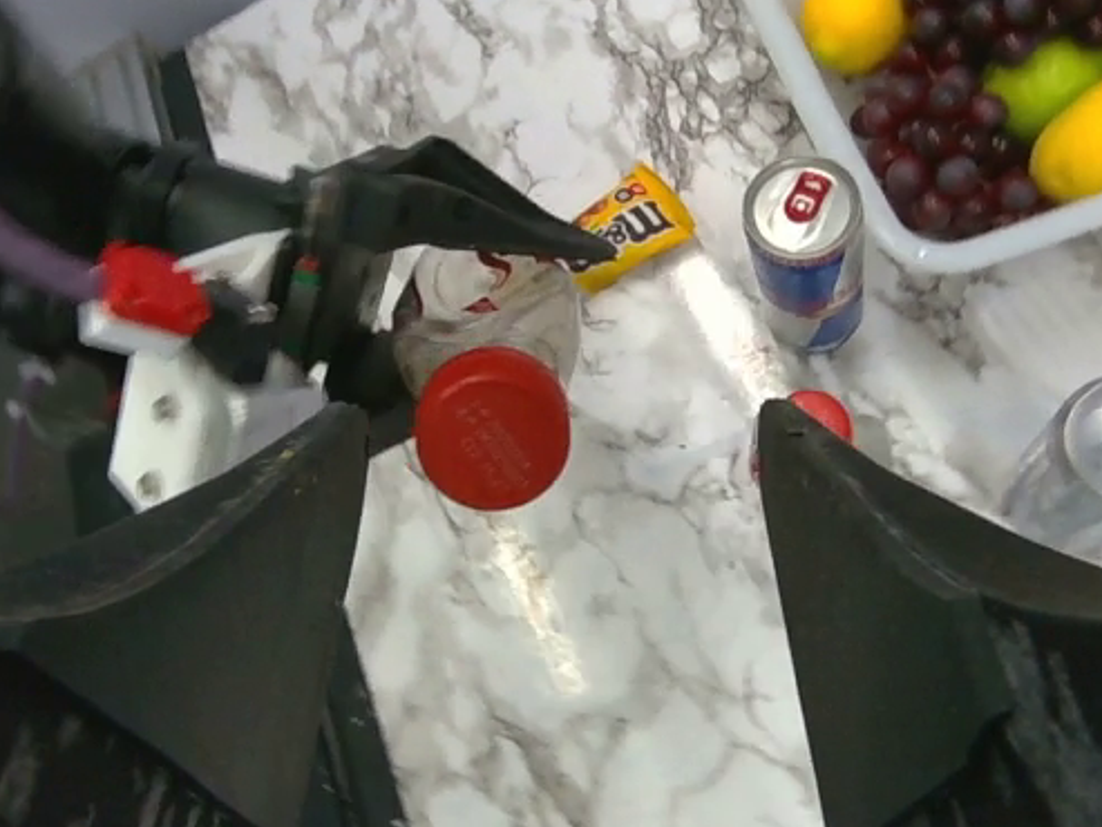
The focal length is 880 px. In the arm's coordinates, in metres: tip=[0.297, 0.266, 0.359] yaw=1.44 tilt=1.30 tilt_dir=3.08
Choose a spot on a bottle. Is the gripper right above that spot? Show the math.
Bottle: at (483, 322)
Where the gripper would land: (749, 606)
Offset right in the image ≈ -0.060 m
Offset up in the image ≈ 0.070 m
Image right, in the arm's axes = (cos(yaw), sin(yaw)) = (cos(1.44), sin(1.44)) = (0.130, 0.991)
Image up, in the arm's axes = (-sin(yaw), cos(yaw)) = (-0.991, 0.130)
Move = offset right × image right + offset up × image up = -0.060 × (0.130, 0.991) + 0.070 × (-0.991, 0.130) = (-0.077, -0.050) m
New position = tip + move = (0.297, 0.266) + (-0.077, -0.050) = (0.220, 0.216) m
Distance to move = √((-0.077)² + (-0.050)²) = 0.092 m
Lined up (within 0.02 m)? 0.092 ≥ 0.02, so no
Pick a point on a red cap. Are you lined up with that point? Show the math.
Red cap: at (492, 412)
Where the gripper would land: (749, 606)
Offset right in the image ≈ -0.035 m
Offset up in the image ≈ 0.022 m
Image right, in the arm's axes = (cos(yaw), sin(yaw)) = (cos(1.44), sin(1.44)) = (0.130, 0.991)
Image up, in the arm's axes = (-sin(yaw), cos(yaw)) = (-0.991, 0.130)
Move = offset right × image right + offset up × image up = -0.035 × (0.130, 0.991) + 0.022 × (-0.991, 0.130) = (-0.026, -0.032) m
New position = tip + move = (0.297, 0.266) + (-0.026, -0.032) = (0.271, 0.234) m
Distance to move = √((-0.026)² + (-0.032)²) = 0.041 m
Lined up (within 0.02 m)? 0.041 ≥ 0.02, so no
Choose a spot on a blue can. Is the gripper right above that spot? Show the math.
Blue can: at (801, 202)
Where the gripper would land: (749, 606)
Offset right in the image ≈ 0.048 m
Offset up in the image ≈ 0.155 m
Image right, in the arm's axes = (cos(yaw), sin(yaw)) = (cos(1.44), sin(1.44)) = (0.130, 0.991)
Image up, in the arm's axes = (-sin(yaw), cos(yaw)) = (-0.991, 0.130)
Move = offset right × image right + offset up × image up = 0.048 × (0.130, 0.991) + 0.155 × (-0.991, 0.130) = (-0.147, 0.068) m
New position = tip + move = (0.297, 0.266) + (-0.147, 0.068) = (0.150, 0.334) m
Distance to move = √((-0.147)² + 0.068²) = 0.162 m
Lined up (within 0.02 m)? 0.162 ≥ 0.02, so no
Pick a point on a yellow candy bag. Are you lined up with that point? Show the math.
Yellow candy bag: at (642, 213)
Where the gripper would land: (749, 606)
Offset right in the image ≈ -0.044 m
Offset up in the image ≈ 0.226 m
Image right, in the arm's axes = (cos(yaw), sin(yaw)) = (cos(1.44), sin(1.44)) = (0.130, 0.991)
Image up, in the arm's axes = (-sin(yaw), cos(yaw)) = (-0.991, 0.130)
Move = offset right × image right + offset up × image up = -0.044 × (0.130, 0.991) + 0.226 × (-0.991, 0.130) = (-0.230, -0.014) m
New position = tip + move = (0.297, 0.266) + (-0.230, -0.014) = (0.067, 0.252) m
Distance to move = √((-0.230)² + (-0.014)²) = 0.230 m
Lined up (within 0.02 m)? 0.230 ≥ 0.02, so no
